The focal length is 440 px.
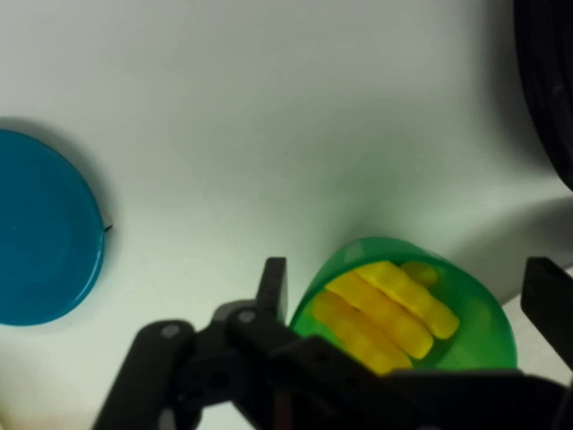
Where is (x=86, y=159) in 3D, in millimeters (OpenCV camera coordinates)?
(-97, -27, 221)

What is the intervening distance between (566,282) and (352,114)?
0.12m

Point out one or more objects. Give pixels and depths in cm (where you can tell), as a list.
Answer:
- blue disc [18,227]: 22.7 cm
- green cup [486,334]

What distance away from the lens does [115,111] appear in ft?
0.71

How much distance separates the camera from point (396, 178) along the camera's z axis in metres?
0.21

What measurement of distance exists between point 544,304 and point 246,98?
15.0 cm

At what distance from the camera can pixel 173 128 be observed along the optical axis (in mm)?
214

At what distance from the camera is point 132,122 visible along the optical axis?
0.21m

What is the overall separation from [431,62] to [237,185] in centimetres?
10.7

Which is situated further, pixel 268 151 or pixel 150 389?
pixel 268 151

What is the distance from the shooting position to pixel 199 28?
0.20m

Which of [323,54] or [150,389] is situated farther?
[323,54]

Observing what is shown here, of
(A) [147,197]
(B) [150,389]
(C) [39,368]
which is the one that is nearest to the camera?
(B) [150,389]

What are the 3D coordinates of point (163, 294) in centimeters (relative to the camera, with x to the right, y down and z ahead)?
(-6.3, 4.1, 23.0)

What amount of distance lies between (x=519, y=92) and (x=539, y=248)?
0.08 m

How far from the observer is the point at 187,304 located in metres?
0.23

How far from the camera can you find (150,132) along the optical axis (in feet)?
0.71

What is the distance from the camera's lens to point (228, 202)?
0.22m
